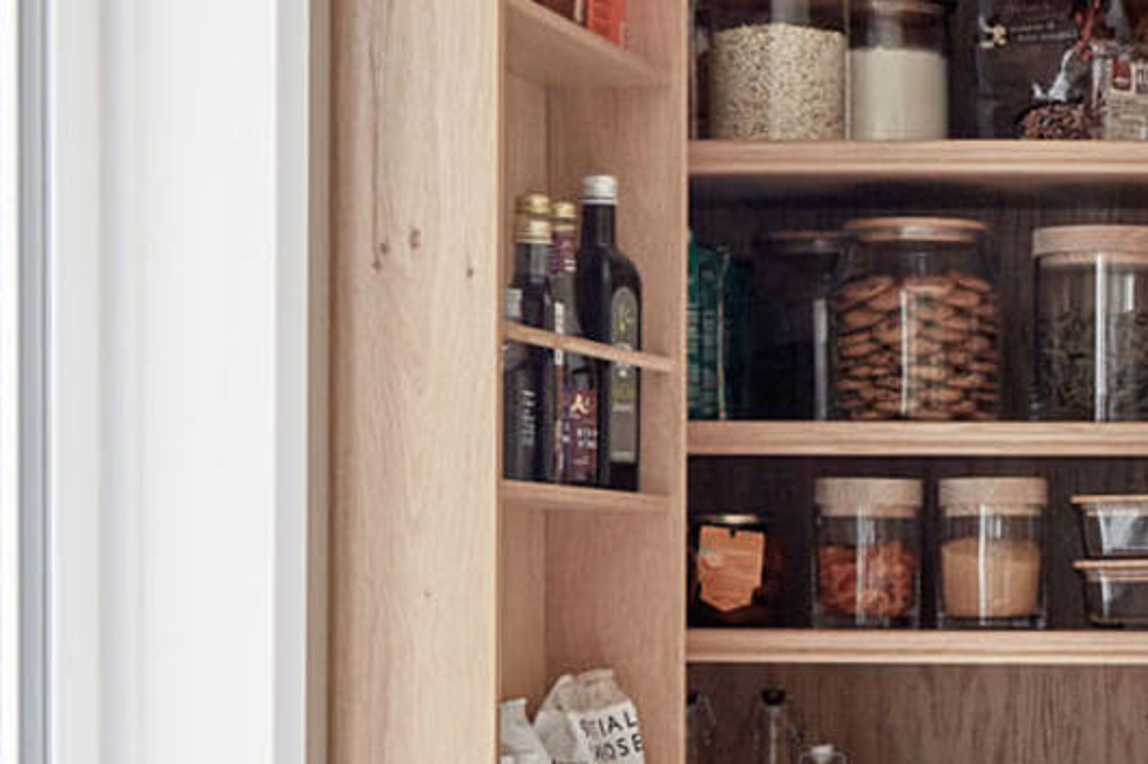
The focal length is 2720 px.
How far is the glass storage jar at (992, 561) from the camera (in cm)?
272.5
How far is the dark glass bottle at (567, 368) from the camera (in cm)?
231.4
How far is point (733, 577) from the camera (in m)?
2.73
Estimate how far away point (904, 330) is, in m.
2.72
